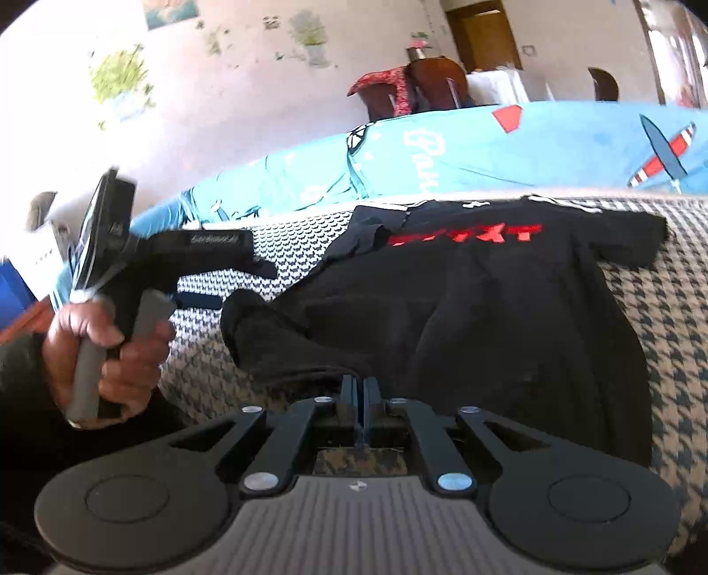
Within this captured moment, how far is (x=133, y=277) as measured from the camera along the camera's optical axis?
0.209 meters

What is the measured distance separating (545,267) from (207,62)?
1851mm

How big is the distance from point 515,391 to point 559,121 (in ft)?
1.689

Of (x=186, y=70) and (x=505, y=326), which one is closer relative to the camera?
(x=505, y=326)

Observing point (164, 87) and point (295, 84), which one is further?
point (295, 84)

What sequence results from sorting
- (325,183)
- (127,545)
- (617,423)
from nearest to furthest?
(127,545)
(617,423)
(325,183)

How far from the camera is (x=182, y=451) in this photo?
0.061m

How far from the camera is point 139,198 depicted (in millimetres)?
1232

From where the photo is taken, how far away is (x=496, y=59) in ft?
9.771

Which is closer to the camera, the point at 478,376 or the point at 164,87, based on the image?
the point at 478,376

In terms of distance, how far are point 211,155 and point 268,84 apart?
0.554 metres

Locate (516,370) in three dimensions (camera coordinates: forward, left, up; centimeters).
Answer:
(20.4, -10.9, -4.3)

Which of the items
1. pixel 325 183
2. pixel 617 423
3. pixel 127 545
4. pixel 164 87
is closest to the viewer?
pixel 127 545

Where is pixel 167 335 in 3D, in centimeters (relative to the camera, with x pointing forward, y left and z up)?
(22.9, 14.9, -2.2)

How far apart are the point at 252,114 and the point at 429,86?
94.9 cm

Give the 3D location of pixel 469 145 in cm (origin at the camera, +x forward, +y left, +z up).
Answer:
(53.4, -20.8, 30.0)

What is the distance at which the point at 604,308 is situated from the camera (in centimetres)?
20.7

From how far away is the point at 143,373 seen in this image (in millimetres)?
214

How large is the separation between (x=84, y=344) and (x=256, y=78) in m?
1.856

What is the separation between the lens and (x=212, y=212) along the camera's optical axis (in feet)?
3.182

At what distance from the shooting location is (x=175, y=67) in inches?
44.99

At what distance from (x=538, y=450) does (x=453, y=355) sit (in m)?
0.174

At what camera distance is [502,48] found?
9.326 ft
